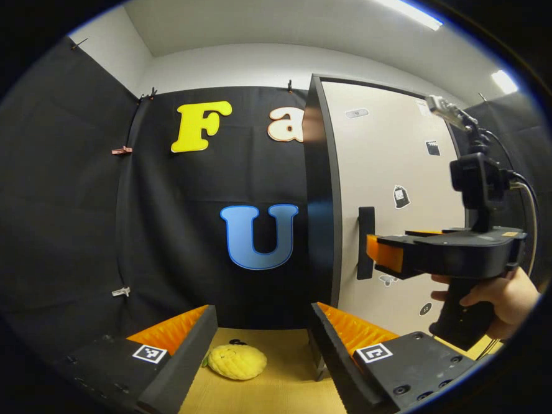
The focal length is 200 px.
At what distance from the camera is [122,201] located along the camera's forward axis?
0.657 metres

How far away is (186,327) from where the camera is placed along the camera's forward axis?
0.096m

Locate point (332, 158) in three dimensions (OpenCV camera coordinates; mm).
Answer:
(100, -97, 329)

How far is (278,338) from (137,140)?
1187mm

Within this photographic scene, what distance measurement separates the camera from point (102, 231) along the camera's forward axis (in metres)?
0.540

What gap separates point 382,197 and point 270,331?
2.486 feet

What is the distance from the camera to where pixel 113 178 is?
62.7 cm

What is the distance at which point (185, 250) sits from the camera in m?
0.713

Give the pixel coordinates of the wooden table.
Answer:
(270, 398)

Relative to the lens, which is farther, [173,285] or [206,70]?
[206,70]

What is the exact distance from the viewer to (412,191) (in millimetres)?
320

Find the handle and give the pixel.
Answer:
[365, 241]

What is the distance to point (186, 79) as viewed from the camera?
0.853m

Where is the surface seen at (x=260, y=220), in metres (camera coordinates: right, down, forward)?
(-0.061, 0.059, 0.766)

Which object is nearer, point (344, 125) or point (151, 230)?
point (344, 125)

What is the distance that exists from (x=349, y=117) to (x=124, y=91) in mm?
1016

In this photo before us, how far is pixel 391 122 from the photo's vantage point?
332 millimetres

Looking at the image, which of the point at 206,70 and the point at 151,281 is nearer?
the point at 151,281

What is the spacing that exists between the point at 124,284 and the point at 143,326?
0.251m
